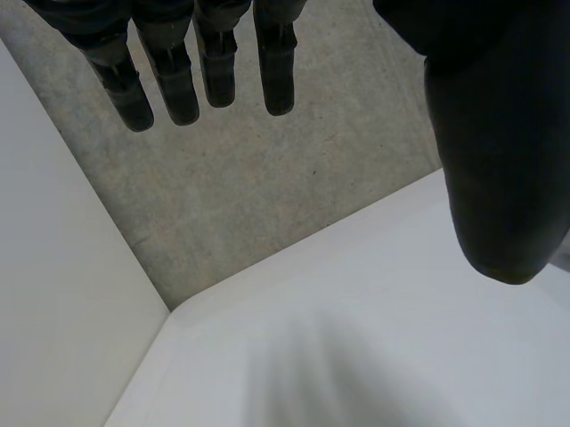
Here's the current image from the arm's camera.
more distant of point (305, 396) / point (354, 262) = Point (354, 262).
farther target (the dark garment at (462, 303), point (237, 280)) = No dark garment in this image.
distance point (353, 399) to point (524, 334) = 5 in.
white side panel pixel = (53, 268)
